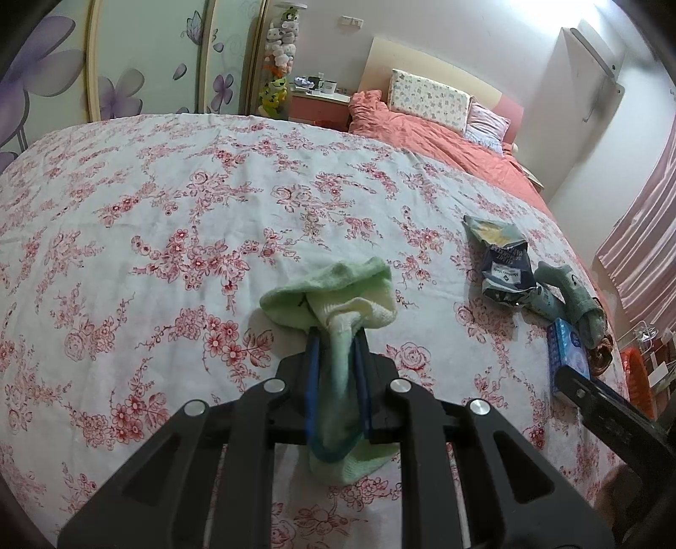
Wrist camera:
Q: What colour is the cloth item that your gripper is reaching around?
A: Pale green
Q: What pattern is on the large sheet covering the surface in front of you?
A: It has a pattern of red and pink flowers on a white background.
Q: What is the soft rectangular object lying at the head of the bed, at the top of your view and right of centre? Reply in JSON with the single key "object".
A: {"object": "pillow"}
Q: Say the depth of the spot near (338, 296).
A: Roughly 121mm
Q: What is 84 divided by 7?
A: 12
